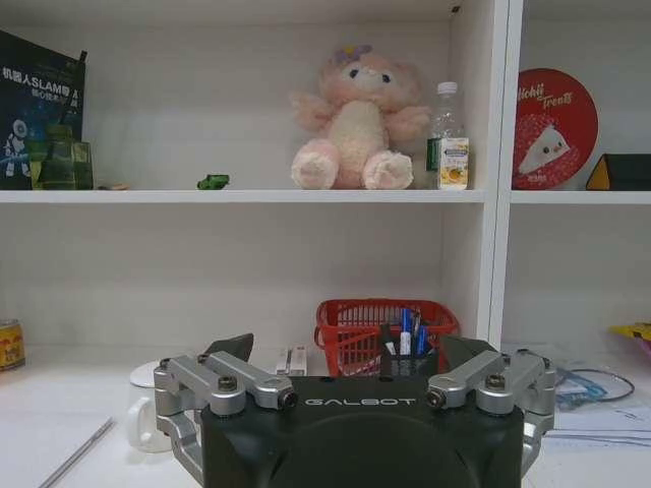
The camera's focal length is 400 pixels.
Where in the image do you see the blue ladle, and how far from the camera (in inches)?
not visible
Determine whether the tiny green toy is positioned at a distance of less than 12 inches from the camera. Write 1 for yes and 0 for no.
0
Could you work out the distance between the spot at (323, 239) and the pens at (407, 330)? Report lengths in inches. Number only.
11.3
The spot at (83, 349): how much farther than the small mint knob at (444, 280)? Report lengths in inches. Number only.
not in view
